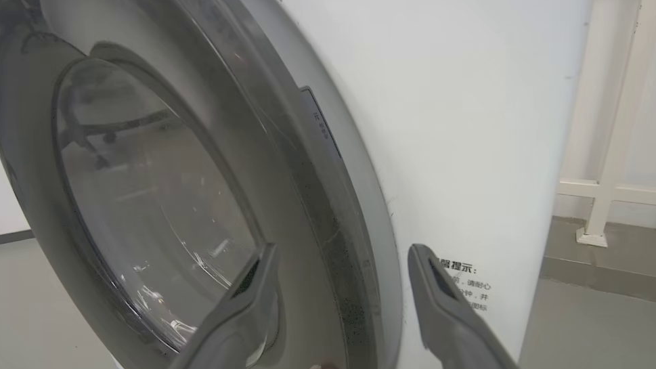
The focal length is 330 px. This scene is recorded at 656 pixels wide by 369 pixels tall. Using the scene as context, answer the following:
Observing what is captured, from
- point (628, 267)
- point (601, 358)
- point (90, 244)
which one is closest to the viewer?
point (90, 244)

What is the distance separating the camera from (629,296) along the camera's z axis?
0.832m

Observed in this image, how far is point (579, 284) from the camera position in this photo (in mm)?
886

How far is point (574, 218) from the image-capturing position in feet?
3.381

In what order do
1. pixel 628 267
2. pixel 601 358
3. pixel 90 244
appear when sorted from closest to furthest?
1. pixel 90 244
2. pixel 601 358
3. pixel 628 267

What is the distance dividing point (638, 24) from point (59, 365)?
160.3 centimetres

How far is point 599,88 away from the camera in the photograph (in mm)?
937

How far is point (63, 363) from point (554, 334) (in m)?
1.201

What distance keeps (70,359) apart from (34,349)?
0.144m

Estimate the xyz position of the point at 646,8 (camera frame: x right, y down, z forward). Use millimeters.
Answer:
(708, -393, 749)

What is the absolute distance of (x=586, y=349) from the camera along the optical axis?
682 mm

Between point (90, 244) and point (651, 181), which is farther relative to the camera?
point (651, 181)

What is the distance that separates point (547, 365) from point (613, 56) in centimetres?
82.2

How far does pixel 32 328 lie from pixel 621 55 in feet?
5.955

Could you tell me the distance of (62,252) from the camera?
38.4 centimetres

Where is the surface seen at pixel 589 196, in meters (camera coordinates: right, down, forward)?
(0.744, 0.031, 0.931)

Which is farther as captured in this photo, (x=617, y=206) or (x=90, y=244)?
(x=617, y=206)

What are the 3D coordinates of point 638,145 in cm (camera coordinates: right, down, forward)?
(85.7, -10.9, 90.6)

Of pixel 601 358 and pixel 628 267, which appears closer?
pixel 601 358

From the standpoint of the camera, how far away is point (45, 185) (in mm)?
348

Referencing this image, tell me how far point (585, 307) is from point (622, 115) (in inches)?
19.52

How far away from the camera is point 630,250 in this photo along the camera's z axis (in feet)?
2.944

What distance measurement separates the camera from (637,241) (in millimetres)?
930
